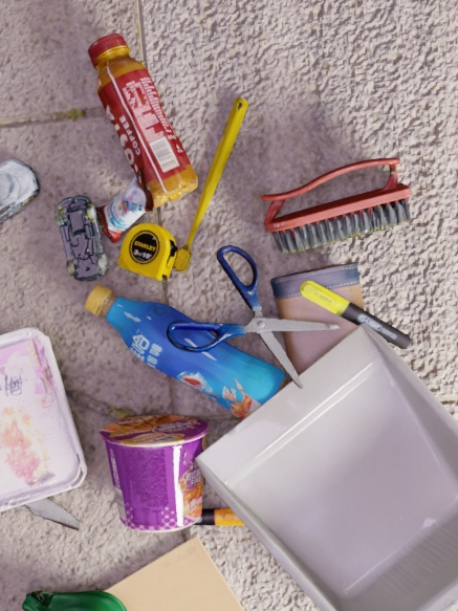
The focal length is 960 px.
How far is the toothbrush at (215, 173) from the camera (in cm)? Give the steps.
Opposite edges: (244, 98), (179, 271)
Physical size across the view ≈ 19.1 cm
Apparent size = √((244 − 179)² + (271 − 98)²) = 185 px
Depth = focal length × physical size ÷ apparent size = 960 × 19.1 ÷ 185 = 99.1 cm
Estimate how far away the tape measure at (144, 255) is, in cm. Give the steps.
Opposite edges: (121, 241), (176, 257)
Physical size across the view ≈ 6.0 cm
Apparent size = √((176 − 121)² + (257 − 241)²) = 57 px
Depth = focal length × physical size ÷ apparent size = 960 × 6.0 ÷ 57 = 101.1 cm
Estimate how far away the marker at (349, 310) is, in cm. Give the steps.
Opposite edges: (301, 284), (410, 346)
Physical size across the view ≈ 12.5 cm
Apparent size = √((410 − 301)² + (346 − 284)²) = 125 px
Depth = focal length × physical size ÷ apparent size = 960 × 12.5 ÷ 125 = 96.0 cm
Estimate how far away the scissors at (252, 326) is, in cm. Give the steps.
Opposite edges: (219, 248), (338, 329)
Physical size across the view ≈ 14.3 cm
Apparent size = √((338 − 219)² + (329 − 248)²) = 144 px
Depth = focal length × physical size ÷ apparent size = 960 × 14.3 ÷ 144 = 95.3 cm
